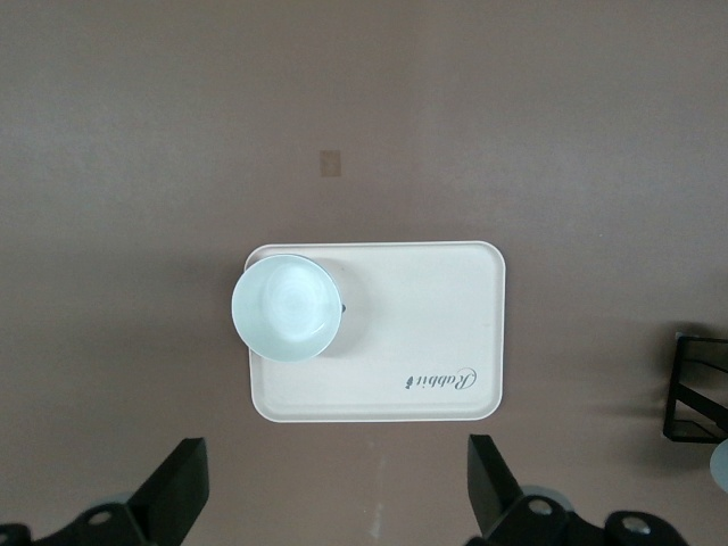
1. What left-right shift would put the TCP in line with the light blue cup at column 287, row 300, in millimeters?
left by 84 millimeters
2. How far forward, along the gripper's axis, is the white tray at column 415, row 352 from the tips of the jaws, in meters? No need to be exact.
about 0.37 meters
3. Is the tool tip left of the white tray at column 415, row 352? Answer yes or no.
yes
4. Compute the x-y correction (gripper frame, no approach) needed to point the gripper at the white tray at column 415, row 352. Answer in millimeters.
right by 69 millimeters, down by 61 millimeters
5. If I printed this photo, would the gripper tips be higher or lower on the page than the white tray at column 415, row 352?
lower
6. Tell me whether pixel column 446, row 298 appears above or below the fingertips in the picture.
above
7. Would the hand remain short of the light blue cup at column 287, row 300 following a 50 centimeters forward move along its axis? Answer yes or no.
no
